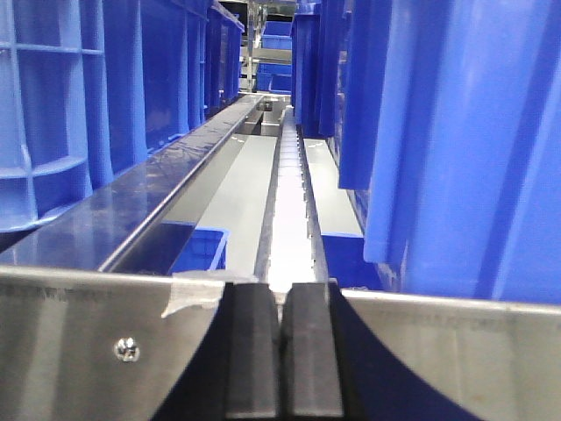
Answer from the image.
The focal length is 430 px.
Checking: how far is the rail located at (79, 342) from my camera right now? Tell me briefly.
Estimated at 133 mm.
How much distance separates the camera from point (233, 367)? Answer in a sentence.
That's 80 mm.
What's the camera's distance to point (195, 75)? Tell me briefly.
Estimated at 525 mm.
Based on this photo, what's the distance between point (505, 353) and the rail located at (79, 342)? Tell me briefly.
Just about 144 mm.
